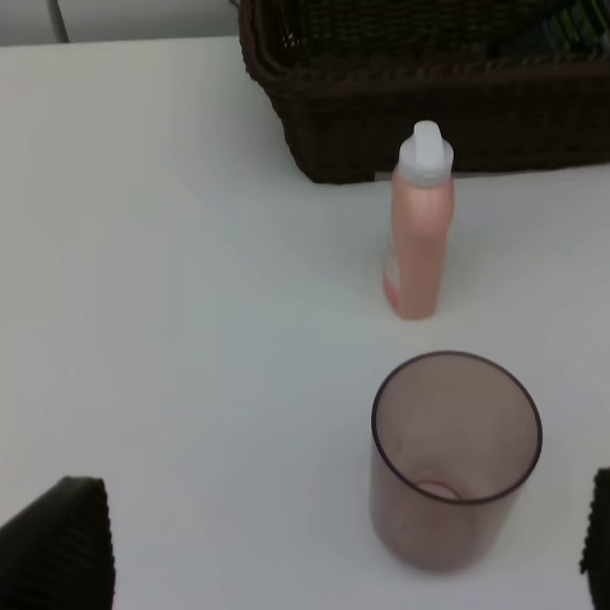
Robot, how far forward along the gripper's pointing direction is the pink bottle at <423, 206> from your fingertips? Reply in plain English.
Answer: Along where the gripper points, the separation between its tips and the pink bottle at <423, 206> is 28.7 centimetres.
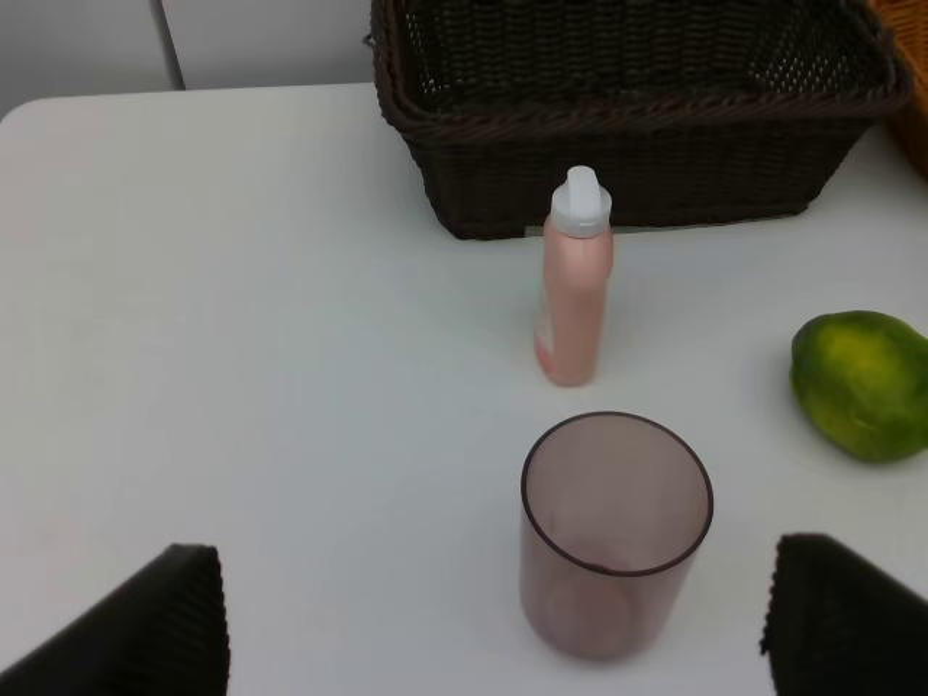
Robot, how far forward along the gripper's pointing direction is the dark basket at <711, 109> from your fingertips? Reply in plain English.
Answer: Along where the gripper points, the separation between its tips and the dark basket at <711, 109> is 37.6 centimetres.
